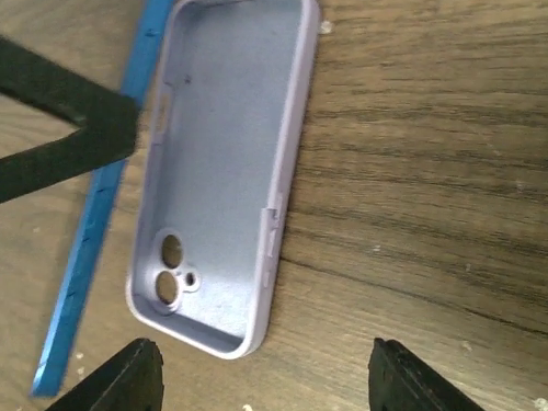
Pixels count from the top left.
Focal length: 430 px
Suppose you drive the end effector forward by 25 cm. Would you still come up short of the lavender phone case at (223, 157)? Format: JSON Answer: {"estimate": false}
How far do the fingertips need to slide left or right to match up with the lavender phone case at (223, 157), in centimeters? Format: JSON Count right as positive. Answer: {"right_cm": -1.9}
